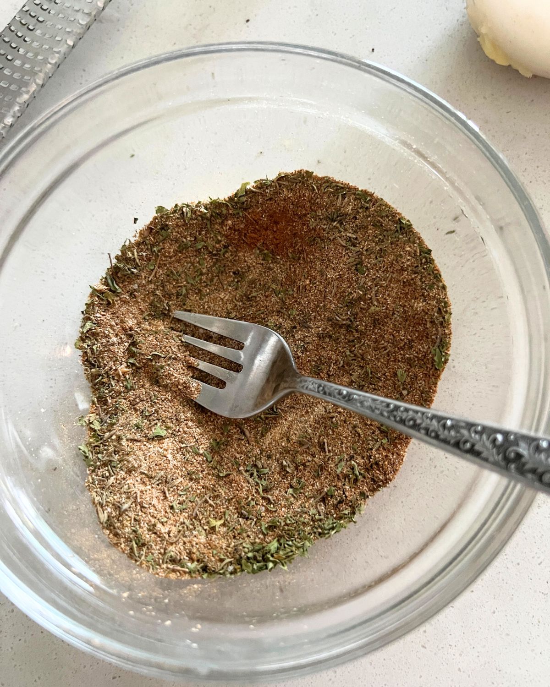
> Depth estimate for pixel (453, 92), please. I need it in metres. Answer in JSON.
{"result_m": 0.212}
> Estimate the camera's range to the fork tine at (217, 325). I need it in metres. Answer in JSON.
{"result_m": 0.199}
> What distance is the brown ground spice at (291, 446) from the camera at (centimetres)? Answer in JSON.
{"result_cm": 19.7}
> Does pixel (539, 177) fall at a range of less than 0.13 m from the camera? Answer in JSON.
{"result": false}
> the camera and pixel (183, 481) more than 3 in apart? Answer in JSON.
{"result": true}
